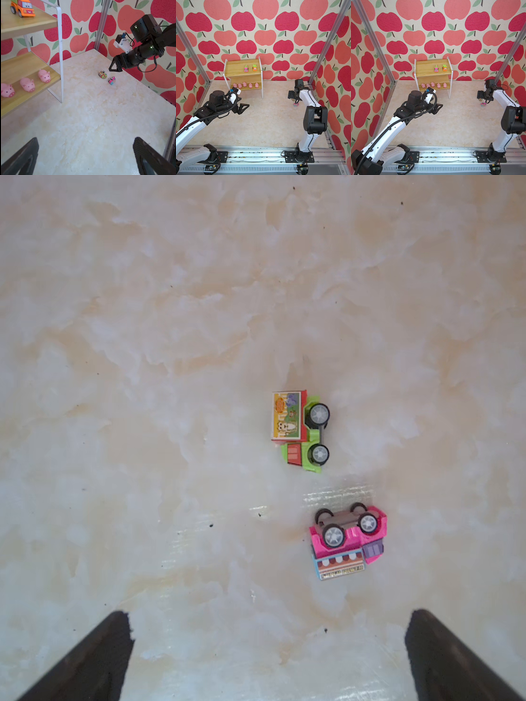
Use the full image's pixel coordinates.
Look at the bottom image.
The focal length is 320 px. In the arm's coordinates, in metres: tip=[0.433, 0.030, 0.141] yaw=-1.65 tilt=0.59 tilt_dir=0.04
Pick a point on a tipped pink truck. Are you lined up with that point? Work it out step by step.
Tipped pink truck: at (348, 542)
Where the gripper would land: (279, 546)
Error right in the picture ≈ 0.042 m
Error up in the picture ≈ 0.008 m
Picture right, in the arm's axes = (cos(yaw), sin(yaw)) = (cos(-1.65), sin(-1.65)) = (-0.079, -0.997)
Picture up, in the arm's axes = (-sin(yaw), cos(yaw)) = (0.997, -0.079)
Move = error right × picture right + error up × picture up = 0.042 × (-0.079, -0.997) + 0.008 × (0.997, -0.079) = (0.005, -0.043) m
Target = tip + move = (0.433, 0.030) + (0.005, -0.043) = (0.438, -0.013) m
Distance to move = √(0.005² + (-0.043)²) = 0.043 m
Lined up (within 0.02 m)? 0.043 ≥ 0.02, so no
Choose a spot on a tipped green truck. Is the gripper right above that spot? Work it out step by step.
Tipped green truck: at (298, 431)
Where the gripper would land: (279, 546)
Error right in the picture ≈ 0.013 m
Error up in the picture ≈ 0.070 m
Picture right, in the arm's axes = (cos(yaw), sin(yaw)) = (cos(-1.65), sin(-1.65)) = (-0.079, -0.997)
Picture up, in the arm's axes = (-sin(yaw), cos(yaw)) = (0.997, -0.079)
Move = error right × picture right + error up × picture up = 0.013 × (-0.079, -0.997) + 0.070 × (0.997, -0.079) = (0.069, -0.018) m
Target = tip + move = (0.433, 0.030) + (0.069, -0.018) = (0.502, 0.012) m
Distance to move = √(0.069² + (-0.018)²) = 0.071 m
Lined up (within 0.02 m)? 0.071 ≥ 0.02, so no
